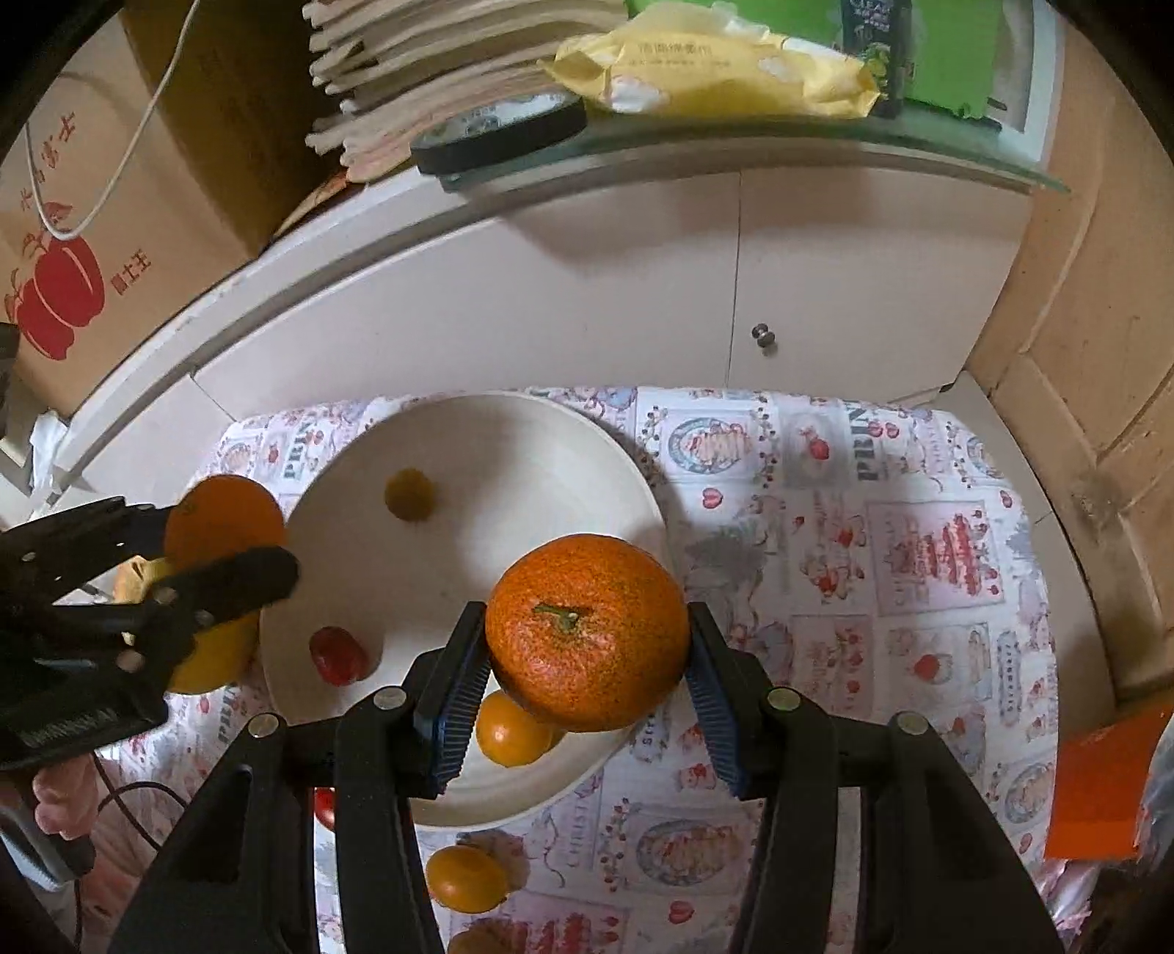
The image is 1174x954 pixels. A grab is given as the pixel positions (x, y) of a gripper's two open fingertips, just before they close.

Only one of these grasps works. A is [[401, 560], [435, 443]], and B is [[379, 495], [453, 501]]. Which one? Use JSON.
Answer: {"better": "B", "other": "blocked"}

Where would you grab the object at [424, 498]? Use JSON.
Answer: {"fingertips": [[383, 534], [445, 465]]}

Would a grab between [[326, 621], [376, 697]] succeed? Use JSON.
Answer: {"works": true}

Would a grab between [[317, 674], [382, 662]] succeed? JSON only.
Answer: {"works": true}

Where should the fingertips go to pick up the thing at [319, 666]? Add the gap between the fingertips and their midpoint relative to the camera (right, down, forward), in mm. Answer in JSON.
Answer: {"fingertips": [[320, 680], [377, 641]], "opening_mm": 40, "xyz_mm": [-109, 76, 175]}

